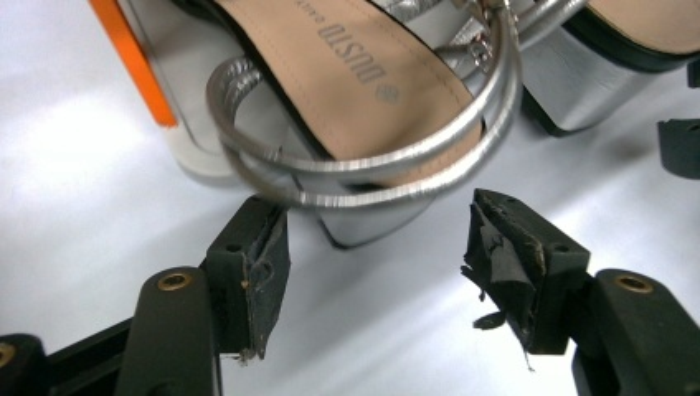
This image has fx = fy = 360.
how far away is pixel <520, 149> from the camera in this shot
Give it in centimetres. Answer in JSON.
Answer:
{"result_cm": 18.0}
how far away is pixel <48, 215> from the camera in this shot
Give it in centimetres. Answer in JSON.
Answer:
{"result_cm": 13.7}
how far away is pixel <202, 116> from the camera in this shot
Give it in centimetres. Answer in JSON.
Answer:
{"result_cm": 15.1}
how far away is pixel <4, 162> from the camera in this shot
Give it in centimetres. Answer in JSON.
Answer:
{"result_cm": 14.1}
